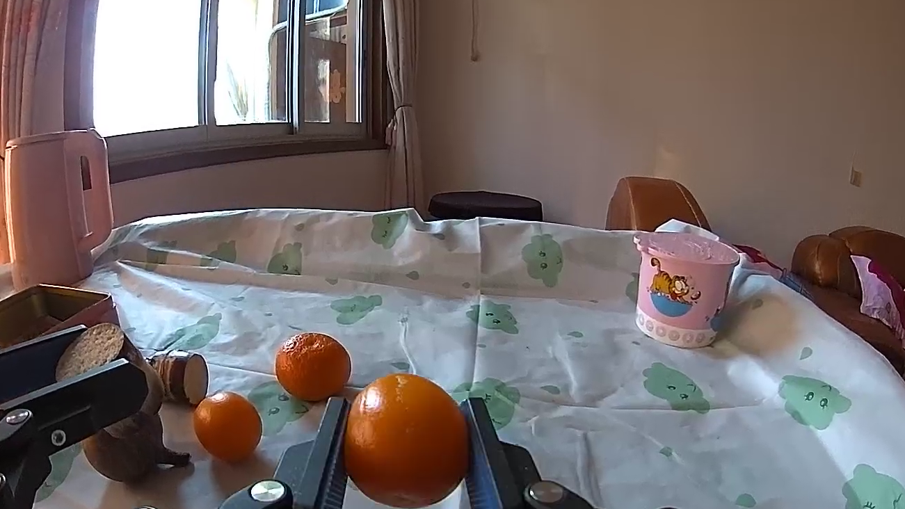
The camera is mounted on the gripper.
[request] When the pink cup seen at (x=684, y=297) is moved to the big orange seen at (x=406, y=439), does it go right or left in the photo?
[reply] Left
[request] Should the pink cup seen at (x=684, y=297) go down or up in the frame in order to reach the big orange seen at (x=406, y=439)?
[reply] Down
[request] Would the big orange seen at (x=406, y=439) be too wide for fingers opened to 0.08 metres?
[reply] No
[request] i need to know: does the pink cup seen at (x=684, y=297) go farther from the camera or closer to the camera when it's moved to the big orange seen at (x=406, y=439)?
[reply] Closer
